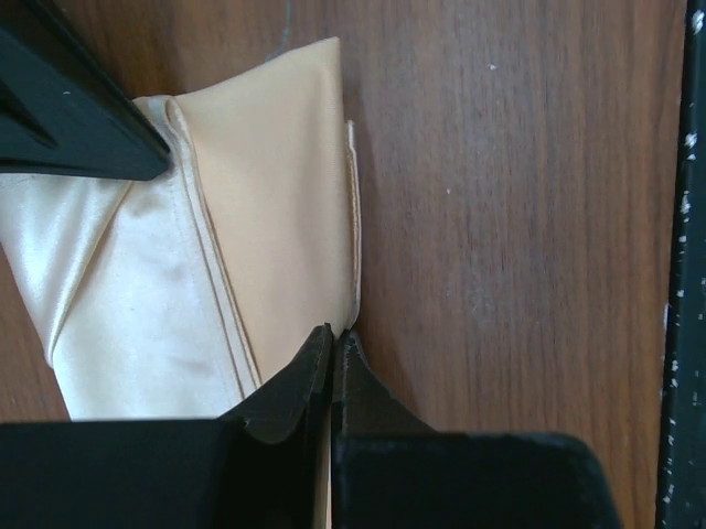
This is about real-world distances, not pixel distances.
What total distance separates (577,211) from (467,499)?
16.7 centimetres

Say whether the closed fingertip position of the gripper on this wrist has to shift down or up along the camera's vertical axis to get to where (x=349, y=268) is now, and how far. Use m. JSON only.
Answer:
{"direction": "up", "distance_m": 0.024}

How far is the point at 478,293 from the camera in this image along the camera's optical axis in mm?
180

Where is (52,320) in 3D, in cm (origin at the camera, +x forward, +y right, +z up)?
(17.4, -12.6, -2.1)

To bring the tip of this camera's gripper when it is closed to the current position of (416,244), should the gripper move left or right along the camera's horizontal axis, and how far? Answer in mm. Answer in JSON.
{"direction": "right", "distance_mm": 31}

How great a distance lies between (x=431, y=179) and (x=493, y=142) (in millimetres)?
28

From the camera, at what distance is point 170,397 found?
0.18 meters

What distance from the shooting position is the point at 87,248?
0.17m

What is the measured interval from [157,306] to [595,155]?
187 mm

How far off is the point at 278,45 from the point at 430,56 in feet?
0.19

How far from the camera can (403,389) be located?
0.622 ft

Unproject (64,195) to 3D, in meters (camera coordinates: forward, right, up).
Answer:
(0.166, -0.115, 0.028)

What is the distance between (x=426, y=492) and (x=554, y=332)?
170mm

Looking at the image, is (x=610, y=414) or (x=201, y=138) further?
(x=610, y=414)

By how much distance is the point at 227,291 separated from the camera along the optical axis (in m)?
0.17

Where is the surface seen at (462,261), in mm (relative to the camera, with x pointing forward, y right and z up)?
(178, 42, 3)

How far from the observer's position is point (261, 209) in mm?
169

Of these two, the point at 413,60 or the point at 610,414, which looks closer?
the point at 413,60

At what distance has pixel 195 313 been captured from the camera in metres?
0.18

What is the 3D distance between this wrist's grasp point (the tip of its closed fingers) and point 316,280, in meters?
0.03

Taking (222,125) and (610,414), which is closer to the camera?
(222,125)

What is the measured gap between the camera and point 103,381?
0.604ft

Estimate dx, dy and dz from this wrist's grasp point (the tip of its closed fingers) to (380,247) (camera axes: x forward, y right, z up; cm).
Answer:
(3.0, 1.6, 3.3)

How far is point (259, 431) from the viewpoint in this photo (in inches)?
2.64
